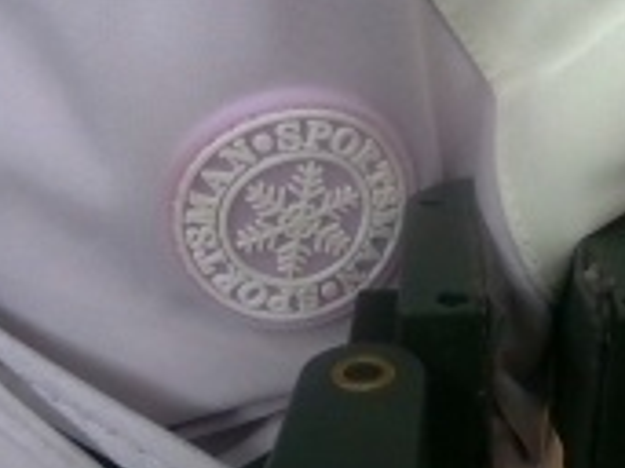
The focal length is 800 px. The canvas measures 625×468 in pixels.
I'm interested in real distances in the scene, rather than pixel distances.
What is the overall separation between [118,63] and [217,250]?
2.2 centimetres

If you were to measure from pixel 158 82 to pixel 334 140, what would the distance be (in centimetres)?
1.9

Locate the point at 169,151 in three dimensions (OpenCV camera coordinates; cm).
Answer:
(-1.5, -0.9, 8.7)

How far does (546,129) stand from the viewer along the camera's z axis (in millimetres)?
86

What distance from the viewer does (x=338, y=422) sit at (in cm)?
6.1

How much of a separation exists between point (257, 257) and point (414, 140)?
0.022m

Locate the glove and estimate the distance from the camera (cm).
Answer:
(264, 12), 8.3 cm

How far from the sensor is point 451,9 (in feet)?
0.284

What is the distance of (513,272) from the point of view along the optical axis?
0.296 feet

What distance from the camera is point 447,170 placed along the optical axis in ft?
0.309

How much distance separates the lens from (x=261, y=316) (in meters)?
0.094

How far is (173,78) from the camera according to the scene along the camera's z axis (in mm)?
85

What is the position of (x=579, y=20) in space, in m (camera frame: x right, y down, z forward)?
(0.030, -0.024, 0.085)

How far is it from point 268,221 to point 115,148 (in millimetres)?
18

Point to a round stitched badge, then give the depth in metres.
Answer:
(290, 217), 0.090 metres

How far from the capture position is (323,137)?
0.088 m
